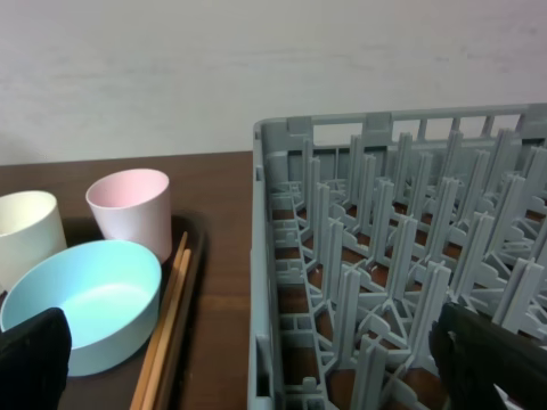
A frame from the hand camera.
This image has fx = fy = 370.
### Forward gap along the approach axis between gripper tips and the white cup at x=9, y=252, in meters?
Approx. 0.185 m

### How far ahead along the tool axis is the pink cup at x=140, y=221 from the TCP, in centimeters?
Approx. 22.2 cm

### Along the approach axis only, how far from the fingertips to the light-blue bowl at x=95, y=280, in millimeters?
Approx. 202 mm

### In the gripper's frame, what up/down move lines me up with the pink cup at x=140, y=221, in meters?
0.081 m down

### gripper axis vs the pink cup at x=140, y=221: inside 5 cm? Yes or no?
No

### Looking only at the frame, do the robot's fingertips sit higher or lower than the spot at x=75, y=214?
Lower

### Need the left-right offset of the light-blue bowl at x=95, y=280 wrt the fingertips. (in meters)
0.137 m left

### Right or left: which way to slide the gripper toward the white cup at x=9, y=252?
Left

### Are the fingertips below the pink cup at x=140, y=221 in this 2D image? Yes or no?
Yes

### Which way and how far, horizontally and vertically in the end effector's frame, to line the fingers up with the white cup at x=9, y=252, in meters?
0.195 m left and 0.091 m down

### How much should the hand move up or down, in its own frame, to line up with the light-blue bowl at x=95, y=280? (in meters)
0.131 m down

